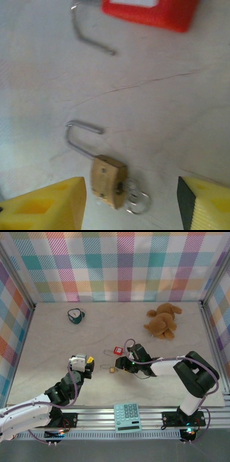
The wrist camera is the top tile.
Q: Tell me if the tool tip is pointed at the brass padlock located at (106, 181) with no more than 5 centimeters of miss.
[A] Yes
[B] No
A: A
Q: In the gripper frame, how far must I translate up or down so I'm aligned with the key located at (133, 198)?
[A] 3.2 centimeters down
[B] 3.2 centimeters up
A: A
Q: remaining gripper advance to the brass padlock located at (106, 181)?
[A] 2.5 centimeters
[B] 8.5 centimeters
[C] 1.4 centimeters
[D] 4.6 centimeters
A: A
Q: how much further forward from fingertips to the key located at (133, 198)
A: 2.0 centimeters
